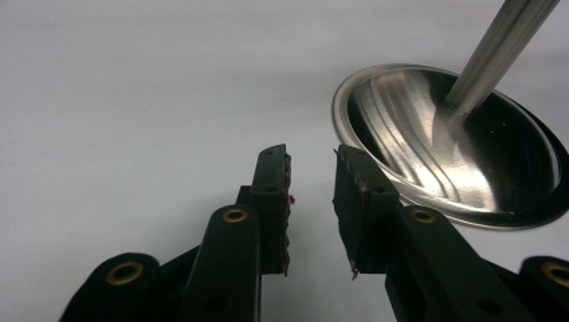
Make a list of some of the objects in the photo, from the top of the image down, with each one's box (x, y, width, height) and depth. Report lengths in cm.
1. metal rod: [447, 0, 111, 115], 13.5 cm
2. shiny metal bowl: [333, 64, 236, 165], 16.3 cm

